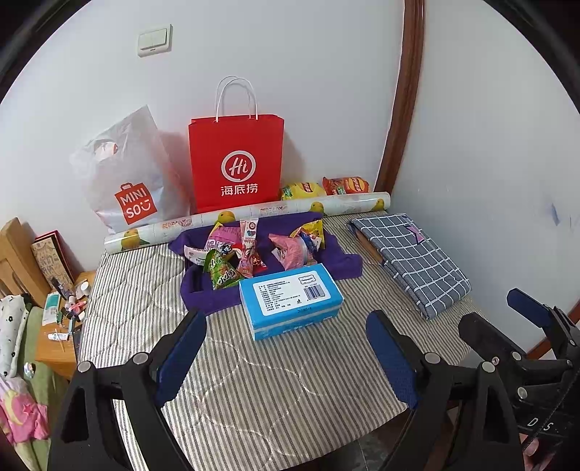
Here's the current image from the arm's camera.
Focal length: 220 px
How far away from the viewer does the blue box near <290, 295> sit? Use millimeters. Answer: 348 mm
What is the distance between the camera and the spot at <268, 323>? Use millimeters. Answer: 320 mm
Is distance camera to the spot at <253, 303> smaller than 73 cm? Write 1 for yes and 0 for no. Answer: 1
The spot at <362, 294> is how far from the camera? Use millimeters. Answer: 436 mm
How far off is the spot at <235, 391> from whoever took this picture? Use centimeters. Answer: 27 cm
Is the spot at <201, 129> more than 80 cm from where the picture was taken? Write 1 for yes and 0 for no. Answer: 0
